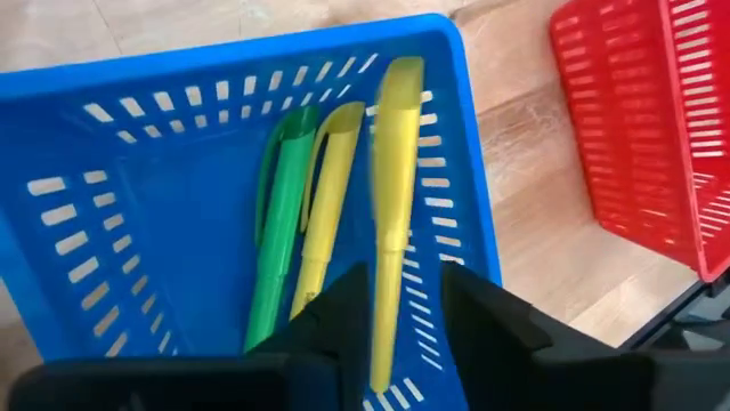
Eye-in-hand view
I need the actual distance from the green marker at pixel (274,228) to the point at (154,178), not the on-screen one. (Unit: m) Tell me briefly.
Estimated: 0.046 m.
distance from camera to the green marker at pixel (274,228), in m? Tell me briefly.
Depth: 0.139 m.
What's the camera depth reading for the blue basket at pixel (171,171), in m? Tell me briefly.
0.134 m from the camera.
